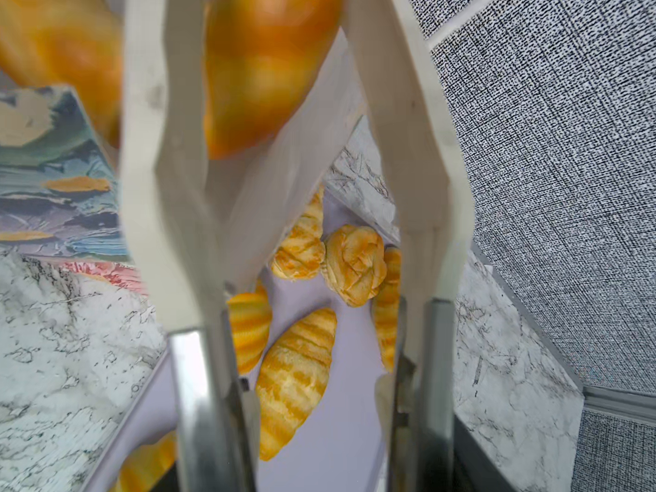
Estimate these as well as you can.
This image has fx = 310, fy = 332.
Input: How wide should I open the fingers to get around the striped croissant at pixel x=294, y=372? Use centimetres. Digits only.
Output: 6.6
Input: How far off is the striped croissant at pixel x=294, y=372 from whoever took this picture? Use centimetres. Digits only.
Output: 29.6
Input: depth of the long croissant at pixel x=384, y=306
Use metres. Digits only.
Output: 0.384
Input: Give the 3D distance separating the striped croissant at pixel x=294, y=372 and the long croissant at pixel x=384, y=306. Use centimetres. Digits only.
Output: 13.6
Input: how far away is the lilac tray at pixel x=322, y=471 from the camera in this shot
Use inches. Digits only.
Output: 13.0
